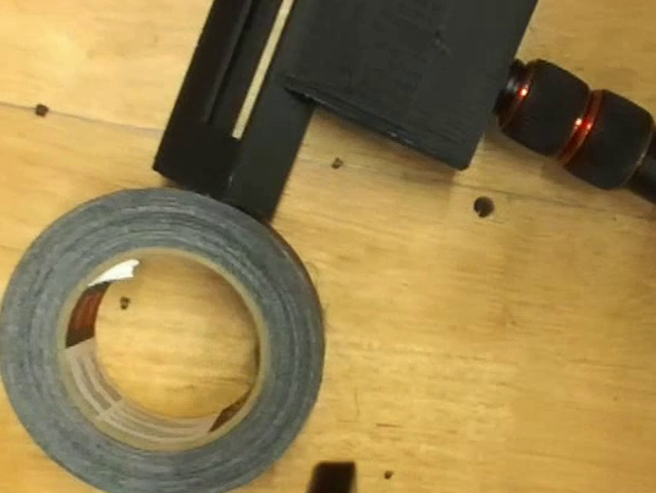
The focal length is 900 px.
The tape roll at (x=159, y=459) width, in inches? 5.0 in
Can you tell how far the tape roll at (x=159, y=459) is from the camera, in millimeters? 365 mm
